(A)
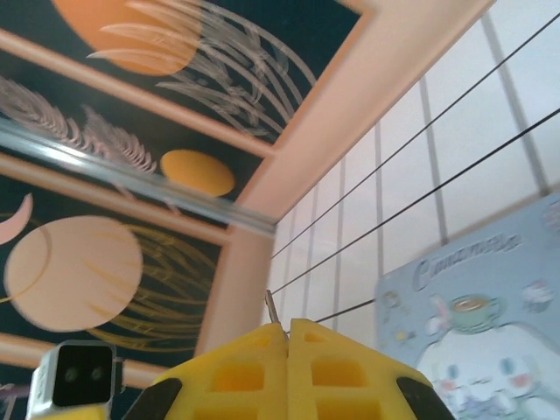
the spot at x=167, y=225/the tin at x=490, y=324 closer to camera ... the tin at x=490, y=324
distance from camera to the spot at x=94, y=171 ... 82.5 centimeters
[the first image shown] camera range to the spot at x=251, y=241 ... 92.5 centimeters
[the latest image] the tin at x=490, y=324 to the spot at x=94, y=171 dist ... 86.2 centimeters
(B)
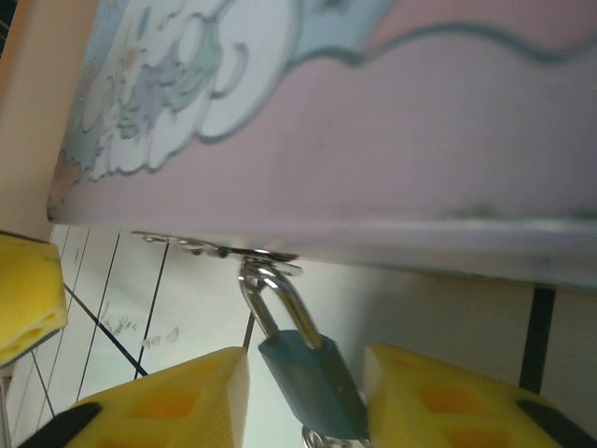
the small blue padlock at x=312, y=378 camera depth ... 8.1 centimeters
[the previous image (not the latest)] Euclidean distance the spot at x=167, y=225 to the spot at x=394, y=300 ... 68.6 centimeters
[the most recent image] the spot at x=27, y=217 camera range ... 55.5 centimeters
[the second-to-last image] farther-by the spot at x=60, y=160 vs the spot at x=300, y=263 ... 13.9 centimeters
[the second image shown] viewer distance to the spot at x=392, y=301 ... 10.6 centimeters
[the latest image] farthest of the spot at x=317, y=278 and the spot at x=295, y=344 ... the spot at x=317, y=278
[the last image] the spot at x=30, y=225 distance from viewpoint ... 55.7 centimeters
